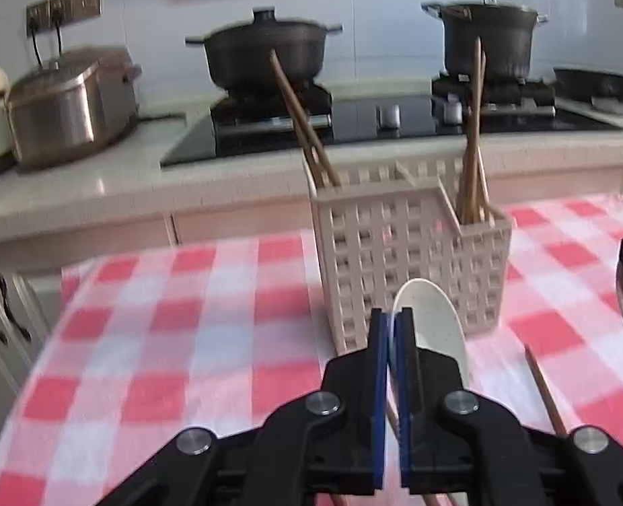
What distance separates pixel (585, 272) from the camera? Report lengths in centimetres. about 38.6 cm
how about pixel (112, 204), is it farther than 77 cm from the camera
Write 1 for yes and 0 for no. 0
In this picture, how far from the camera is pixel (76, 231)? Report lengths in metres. about 0.527 m
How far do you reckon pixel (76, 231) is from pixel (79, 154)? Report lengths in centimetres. about 25.3 cm
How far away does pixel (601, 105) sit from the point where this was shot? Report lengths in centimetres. about 76.3 cm
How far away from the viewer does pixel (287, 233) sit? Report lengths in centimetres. about 55.9 cm
